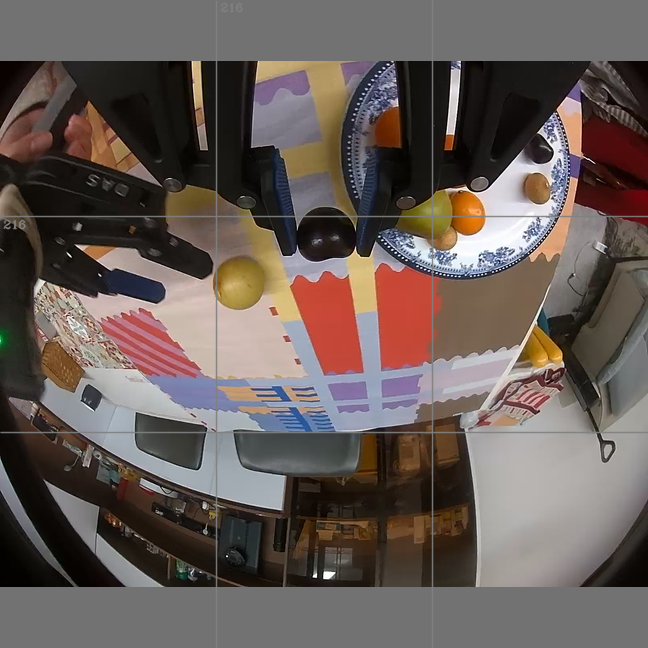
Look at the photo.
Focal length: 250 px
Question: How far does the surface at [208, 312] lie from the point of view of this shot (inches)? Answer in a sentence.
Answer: It's 11.3 in away.

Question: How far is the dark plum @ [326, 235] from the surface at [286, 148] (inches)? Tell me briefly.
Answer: approx 4.1 in

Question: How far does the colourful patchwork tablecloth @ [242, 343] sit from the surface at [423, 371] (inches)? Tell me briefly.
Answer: roughly 10.7 in

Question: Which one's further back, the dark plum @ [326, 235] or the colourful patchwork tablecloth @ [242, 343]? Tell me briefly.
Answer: the colourful patchwork tablecloth

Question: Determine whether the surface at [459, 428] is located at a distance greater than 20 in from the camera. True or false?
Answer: True

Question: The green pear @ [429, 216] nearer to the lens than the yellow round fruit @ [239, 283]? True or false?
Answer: True

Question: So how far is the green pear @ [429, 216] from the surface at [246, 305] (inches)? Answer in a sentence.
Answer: My estimate is 6.6 in.

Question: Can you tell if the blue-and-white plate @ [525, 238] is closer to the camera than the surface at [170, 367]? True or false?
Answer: True

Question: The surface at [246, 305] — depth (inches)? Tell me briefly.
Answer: Depth: 8.6 in.

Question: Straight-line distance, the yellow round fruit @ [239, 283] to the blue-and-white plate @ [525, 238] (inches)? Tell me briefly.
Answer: Best guess: 10.9 in.

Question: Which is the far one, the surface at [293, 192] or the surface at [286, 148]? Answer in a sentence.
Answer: The surface at [293, 192] is further.

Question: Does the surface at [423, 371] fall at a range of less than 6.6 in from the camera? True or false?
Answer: False

